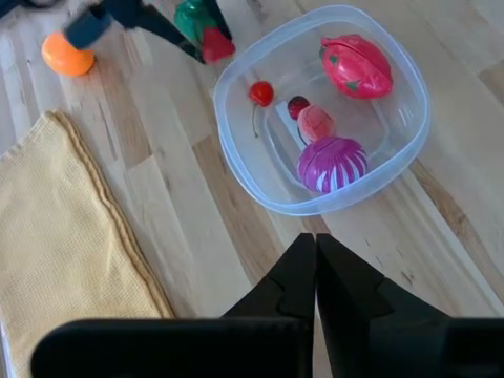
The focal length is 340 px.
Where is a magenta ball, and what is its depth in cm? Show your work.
Location: (334, 165)
Opposite edges: (299, 178), (362, 148)
Size in the image = √((362 - 299)² + (178 - 148)²) = 70 px
True size ≈ 5.5 cm
Depth = focal length × true size / size in the image = 340 × 5.5 / 70 = 26.7 cm
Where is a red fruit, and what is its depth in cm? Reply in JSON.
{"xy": [357, 65], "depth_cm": 27.1}
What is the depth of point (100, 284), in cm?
32.0
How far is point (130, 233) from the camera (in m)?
0.329
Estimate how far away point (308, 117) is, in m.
0.292
